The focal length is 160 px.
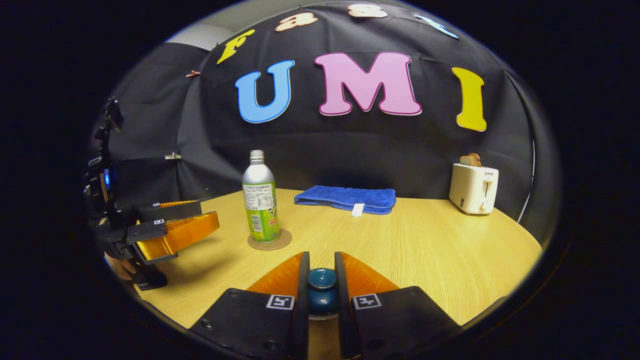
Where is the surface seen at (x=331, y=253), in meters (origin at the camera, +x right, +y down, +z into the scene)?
(0.021, 0.149, 0.279)

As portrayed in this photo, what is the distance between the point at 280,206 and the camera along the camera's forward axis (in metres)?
0.578

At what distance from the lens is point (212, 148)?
750mm

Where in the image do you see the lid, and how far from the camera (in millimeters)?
(321, 287), 88 millimeters

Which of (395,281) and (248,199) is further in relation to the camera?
(248,199)

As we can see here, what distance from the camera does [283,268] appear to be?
10.8 cm

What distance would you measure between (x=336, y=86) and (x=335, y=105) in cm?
9.3

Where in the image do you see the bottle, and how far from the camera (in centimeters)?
(260, 200), 28.6 centimeters

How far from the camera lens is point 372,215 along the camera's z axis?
18.79 inches

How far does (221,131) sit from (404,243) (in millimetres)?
995

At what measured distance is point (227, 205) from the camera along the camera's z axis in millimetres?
574

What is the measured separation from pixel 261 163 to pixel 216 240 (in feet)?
0.766

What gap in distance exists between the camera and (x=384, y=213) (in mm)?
475

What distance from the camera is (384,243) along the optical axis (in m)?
0.302

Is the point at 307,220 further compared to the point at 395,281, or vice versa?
the point at 307,220

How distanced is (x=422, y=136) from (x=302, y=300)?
2.122ft

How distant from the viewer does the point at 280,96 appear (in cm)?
57.7

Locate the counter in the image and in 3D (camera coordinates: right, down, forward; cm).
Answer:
(425, 250), at (21.1, 15.1, 24.7)

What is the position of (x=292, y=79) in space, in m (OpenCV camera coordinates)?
(-0.121, -0.502, 0.537)

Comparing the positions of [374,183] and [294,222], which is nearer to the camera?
[294,222]
